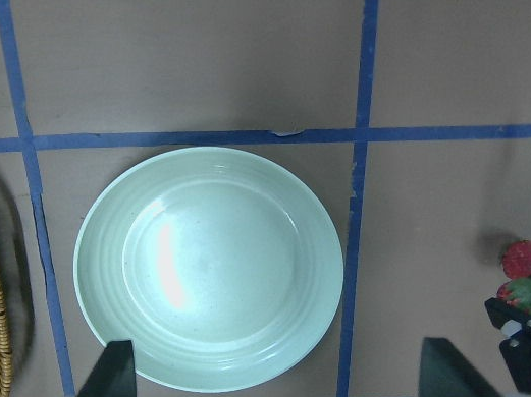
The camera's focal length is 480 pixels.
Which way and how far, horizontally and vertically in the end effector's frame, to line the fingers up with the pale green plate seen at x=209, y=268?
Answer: Shift 4.2cm left and 3.0cm down.
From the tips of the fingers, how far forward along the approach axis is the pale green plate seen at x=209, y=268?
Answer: About 20.6cm.
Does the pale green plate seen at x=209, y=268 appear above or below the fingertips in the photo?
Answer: In the photo, the pale green plate seen at x=209, y=268 is above the fingertips.
